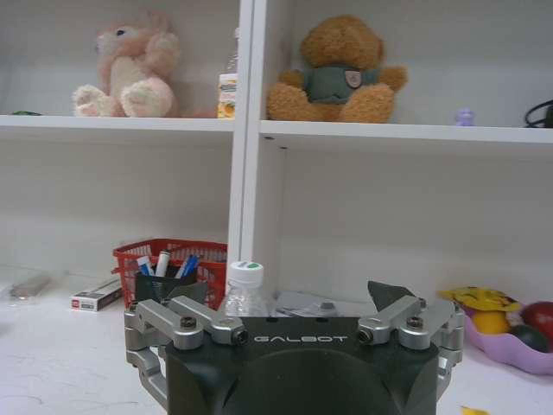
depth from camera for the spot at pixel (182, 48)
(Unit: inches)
About 29.3 inches.
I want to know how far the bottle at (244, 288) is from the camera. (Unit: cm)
It's roughly 32.0 centimetres from the lens.
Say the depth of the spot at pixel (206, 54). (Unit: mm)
It's about 735 millimetres away.
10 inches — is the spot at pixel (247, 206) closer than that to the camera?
No.
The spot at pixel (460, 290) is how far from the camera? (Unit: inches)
24.0 inches, roughly.
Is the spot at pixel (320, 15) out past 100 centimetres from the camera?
No.
